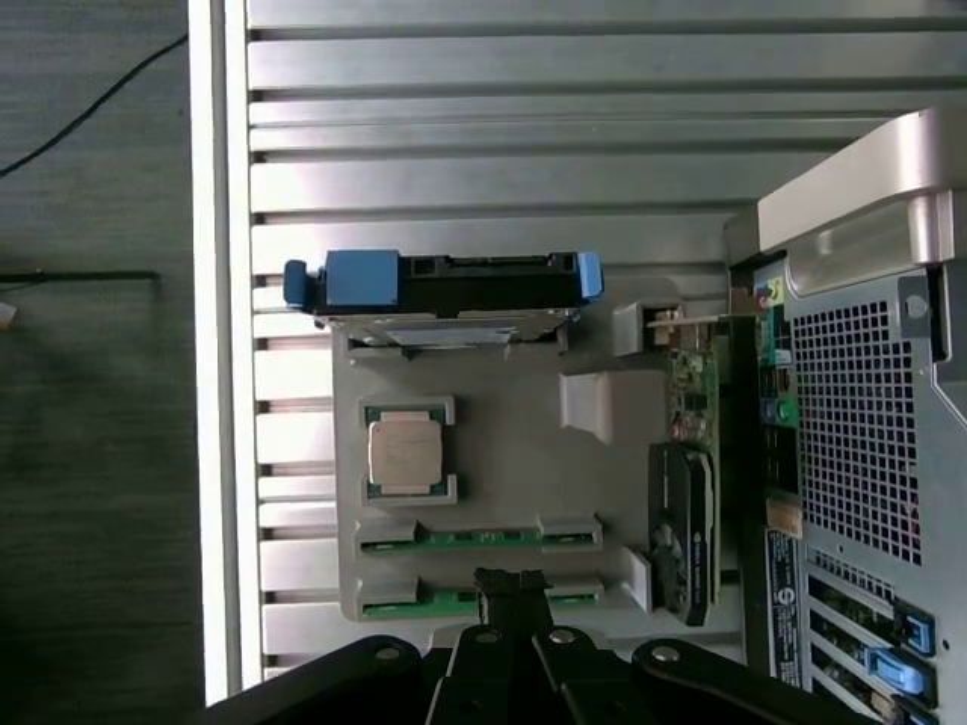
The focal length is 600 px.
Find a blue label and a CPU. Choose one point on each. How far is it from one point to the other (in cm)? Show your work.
Blue label: at (363, 278), depth ≈ 21.9 cm
CPU: at (410, 450), depth ≈ 35.4 cm
Gap across the image ≈ 8.2 cm
Depth gap = 35.4 - 21.9 = 13.5 cm
Straight-line distance = √(gap across the image² + depth gap²) = √(8.2² + 13.5²) = 15.8 cm
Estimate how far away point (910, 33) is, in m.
0.394
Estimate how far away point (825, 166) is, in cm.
26.6
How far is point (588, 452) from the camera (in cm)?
37.1
